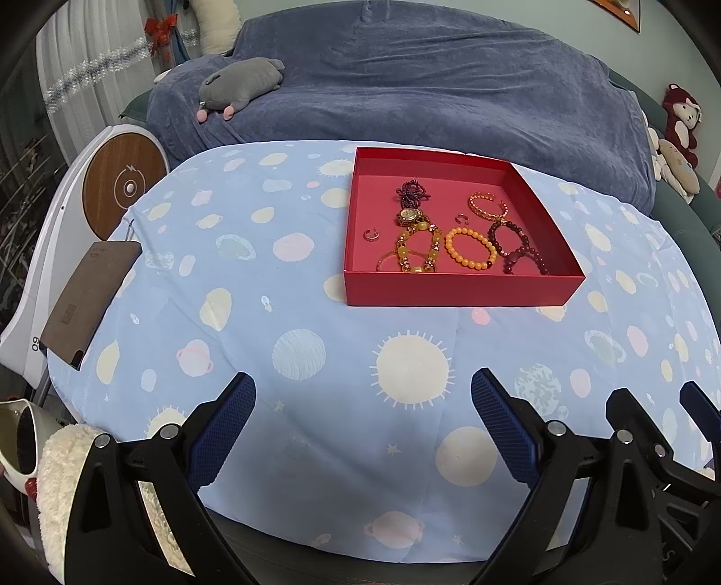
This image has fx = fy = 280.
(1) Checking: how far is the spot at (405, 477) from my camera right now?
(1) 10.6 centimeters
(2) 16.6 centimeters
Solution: 2
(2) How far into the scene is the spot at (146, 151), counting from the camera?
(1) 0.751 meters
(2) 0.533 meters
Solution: 1
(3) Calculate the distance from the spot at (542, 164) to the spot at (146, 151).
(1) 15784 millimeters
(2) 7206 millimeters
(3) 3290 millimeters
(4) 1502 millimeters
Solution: 4
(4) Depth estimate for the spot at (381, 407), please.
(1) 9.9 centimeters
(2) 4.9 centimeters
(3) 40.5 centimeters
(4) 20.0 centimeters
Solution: 4
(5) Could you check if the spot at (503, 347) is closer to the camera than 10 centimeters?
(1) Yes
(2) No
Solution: 2
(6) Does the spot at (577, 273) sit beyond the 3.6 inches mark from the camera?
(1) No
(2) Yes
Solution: 2
